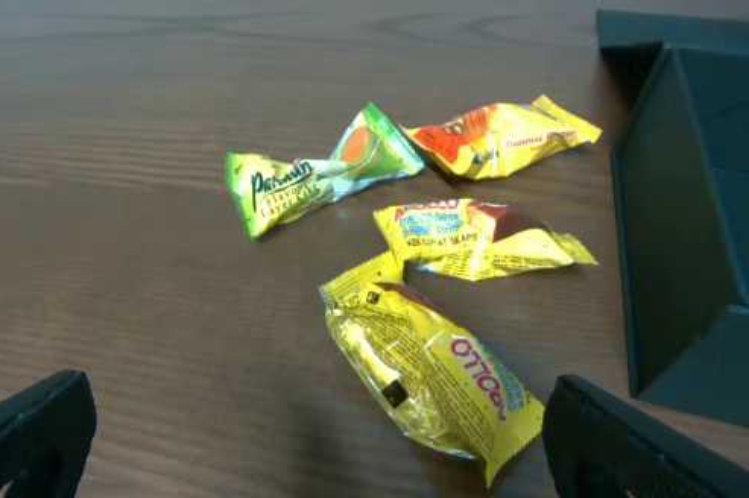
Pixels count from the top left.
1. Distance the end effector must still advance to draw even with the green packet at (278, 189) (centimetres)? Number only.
20.2
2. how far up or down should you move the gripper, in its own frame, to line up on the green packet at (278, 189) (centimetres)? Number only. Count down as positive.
3.7
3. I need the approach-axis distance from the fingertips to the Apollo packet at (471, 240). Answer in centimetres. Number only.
16.4
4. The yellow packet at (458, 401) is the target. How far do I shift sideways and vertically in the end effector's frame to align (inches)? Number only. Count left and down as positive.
-2.3, 3.1
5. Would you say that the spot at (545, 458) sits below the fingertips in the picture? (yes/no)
Yes.
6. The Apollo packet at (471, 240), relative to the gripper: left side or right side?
right
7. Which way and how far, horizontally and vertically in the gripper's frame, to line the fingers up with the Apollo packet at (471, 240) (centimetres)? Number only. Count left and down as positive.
-8.5, 5.2
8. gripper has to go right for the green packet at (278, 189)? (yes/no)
No.
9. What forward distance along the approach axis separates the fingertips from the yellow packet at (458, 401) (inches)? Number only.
3.0
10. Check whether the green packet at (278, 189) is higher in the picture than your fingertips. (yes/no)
Yes.
